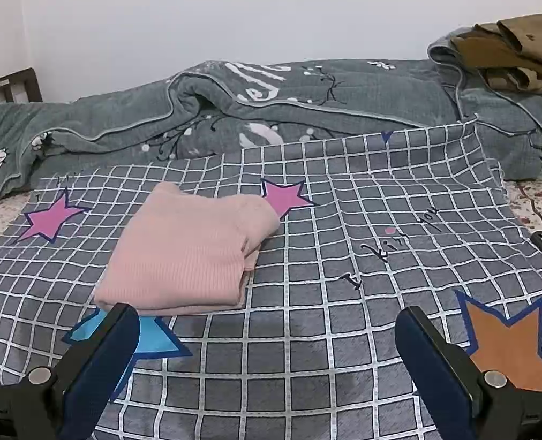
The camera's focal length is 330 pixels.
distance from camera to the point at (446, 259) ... 384 millimeters
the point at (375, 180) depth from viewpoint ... 601 millimeters
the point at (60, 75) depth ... 1055 millimeters
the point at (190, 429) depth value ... 264 millimeters
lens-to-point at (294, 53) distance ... 941 millimeters
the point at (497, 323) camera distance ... 286 millimeters
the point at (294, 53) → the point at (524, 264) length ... 876 millimeters
